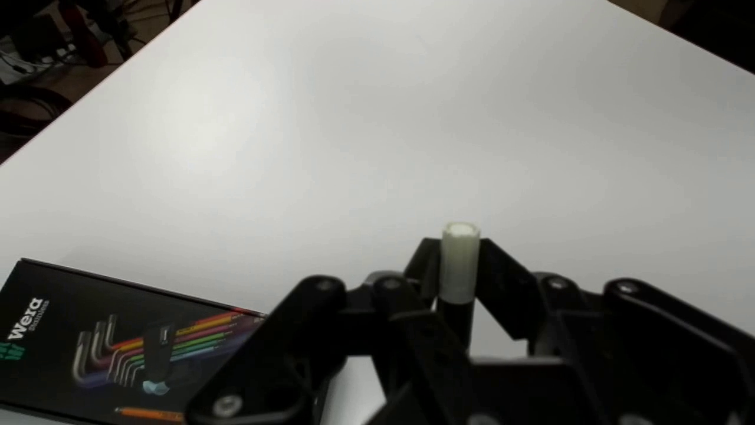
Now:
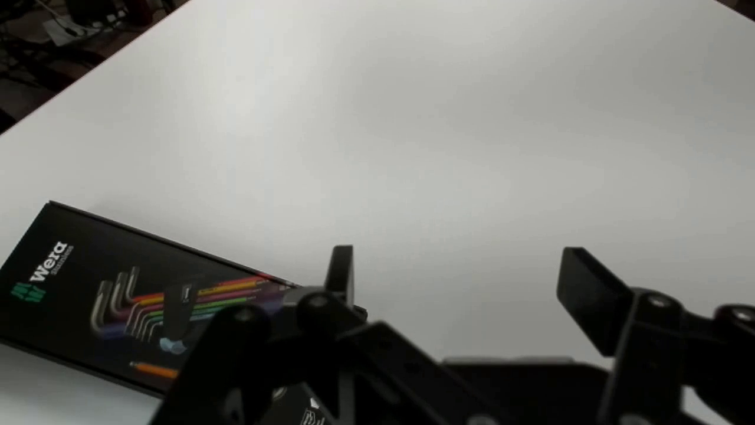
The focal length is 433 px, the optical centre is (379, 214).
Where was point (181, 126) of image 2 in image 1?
[145, 172]
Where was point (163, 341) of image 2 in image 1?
[145, 384]
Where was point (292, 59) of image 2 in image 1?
[249, 97]
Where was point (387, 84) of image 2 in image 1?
[342, 114]
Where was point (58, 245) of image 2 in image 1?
[33, 302]
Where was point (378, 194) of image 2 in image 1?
[342, 220]
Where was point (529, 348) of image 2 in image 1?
[492, 351]
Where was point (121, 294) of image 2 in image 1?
[101, 343]
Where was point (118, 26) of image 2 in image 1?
[69, 60]
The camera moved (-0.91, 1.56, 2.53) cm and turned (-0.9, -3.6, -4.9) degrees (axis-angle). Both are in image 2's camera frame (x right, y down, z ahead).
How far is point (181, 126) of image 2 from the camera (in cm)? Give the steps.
Same point in image 1: (145, 172)
Lens distortion: small
With the camera's turn undone = (145, 172) rotated by (0.9, 3.6, 4.9) degrees = (183, 148)
Shift in y = 148 − 126 = 22 px
Pixels from centre = 148 − 214 = -66 px
Depth = (focal length × move down − pixels from centre × move ahead) ÷ shift = (433 × 1.56 − (-66) × 2.53) ÷ 22 = (675.48 − (-166.98)) ÷ 22 = 842.46 ÷ 22 = 38.3 cm
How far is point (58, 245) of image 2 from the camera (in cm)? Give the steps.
Same point in image 1: (33, 302)
Lens distortion: small
With the camera's turn undone = (33, 302) rotated by (0.9, 3.6, 4.9) degrees = (71, 264)
Shift in y = 264 − 245 = 19 px
Pixels from centre = 264 − 214 = 50 px
Depth = (focal length × move down − pixels from centre × move ahead) ÷ shift = (433 × 1.56 − 50 × 2.53) ÷ 19 = (675.48 − 126.5) ÷ 19 = 548.98 ÷ 19 = 28.9 cm
